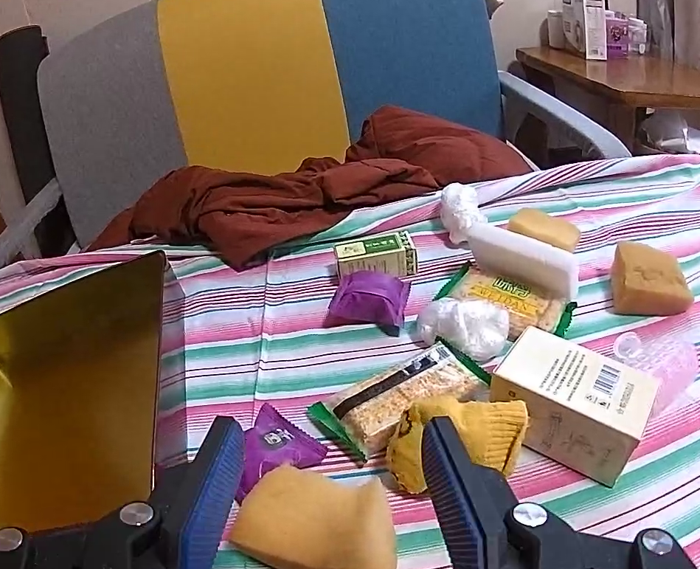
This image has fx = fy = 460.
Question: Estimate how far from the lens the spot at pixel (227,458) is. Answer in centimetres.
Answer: 9.9 cm

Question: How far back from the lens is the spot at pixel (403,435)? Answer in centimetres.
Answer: 23.2 cm

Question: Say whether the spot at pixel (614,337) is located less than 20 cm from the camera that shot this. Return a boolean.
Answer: false

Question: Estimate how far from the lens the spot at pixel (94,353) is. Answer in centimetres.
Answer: 39.0 cm

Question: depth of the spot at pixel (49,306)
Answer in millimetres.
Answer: 403 mm

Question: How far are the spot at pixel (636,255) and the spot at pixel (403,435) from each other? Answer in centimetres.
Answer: 26.5 cm

